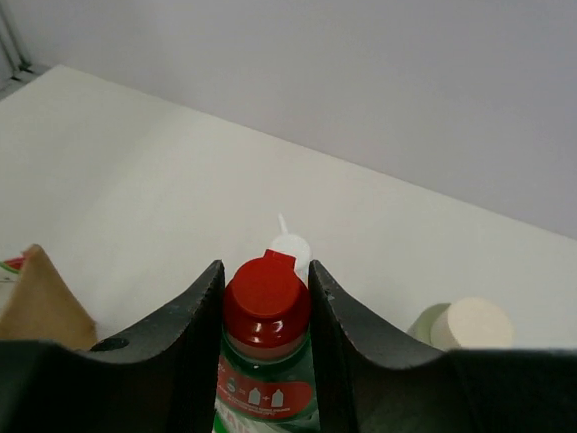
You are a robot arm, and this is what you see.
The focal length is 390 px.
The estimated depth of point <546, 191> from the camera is 0.516 meters.
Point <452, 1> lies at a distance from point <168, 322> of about 0.441 meters.
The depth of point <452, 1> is 0.400 meters.
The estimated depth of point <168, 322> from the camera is 0.087 meters.
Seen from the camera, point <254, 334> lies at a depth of 0.118 meters.
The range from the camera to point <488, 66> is 0.432 meters.
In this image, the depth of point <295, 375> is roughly 0.135 meters.
